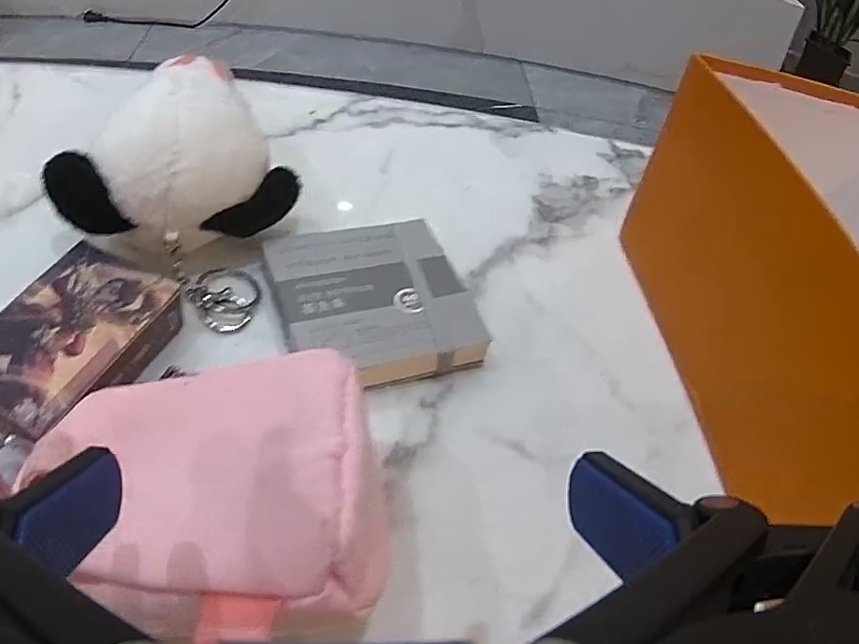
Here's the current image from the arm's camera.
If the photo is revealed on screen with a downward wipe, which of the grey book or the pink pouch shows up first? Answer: The grey book.
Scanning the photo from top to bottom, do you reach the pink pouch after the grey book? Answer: Yes.
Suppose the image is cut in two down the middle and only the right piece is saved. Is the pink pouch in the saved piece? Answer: No.
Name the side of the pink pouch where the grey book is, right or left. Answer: Right.
